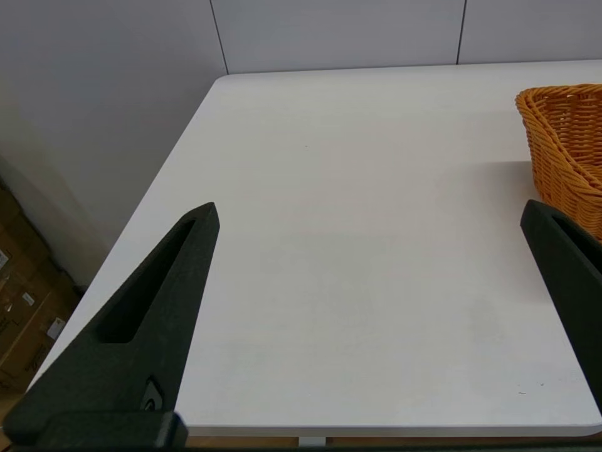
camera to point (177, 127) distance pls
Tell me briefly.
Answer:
In camera coordinates, point (177, 127) has a depth of 81.5 cm.
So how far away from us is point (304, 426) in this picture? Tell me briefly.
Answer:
The camera sees point (304, 426) at a depth of 26.8 cm.
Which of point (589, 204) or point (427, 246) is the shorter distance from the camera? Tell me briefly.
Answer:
In the depth comparison of point (589, 204) and point (427, 246), the closer one is point (589, 204).
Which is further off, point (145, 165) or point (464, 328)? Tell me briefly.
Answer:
Out of point (145, 165) and point (464, 328), the one further from the camera is point (145, 165).
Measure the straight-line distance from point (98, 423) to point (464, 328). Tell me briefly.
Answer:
The Euclidean distance from point (98, 423) to point (464, 328) measures 29.5 cm.
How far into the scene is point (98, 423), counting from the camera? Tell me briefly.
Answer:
Point (98, 423) sits 6.0 cm from the camera.
